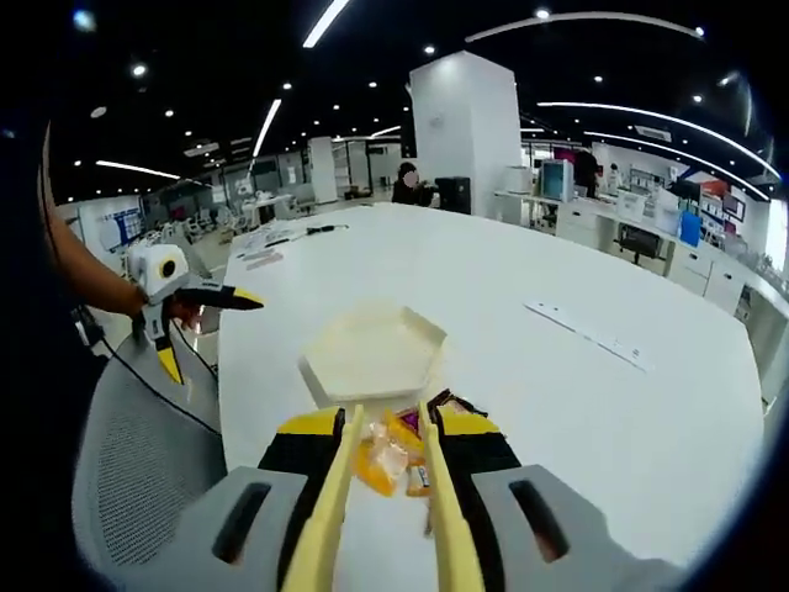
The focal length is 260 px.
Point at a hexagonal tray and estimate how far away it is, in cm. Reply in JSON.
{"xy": [376, 352], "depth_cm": 40.1}
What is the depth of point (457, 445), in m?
0.075
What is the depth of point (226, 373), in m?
0.375
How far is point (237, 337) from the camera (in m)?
0.470
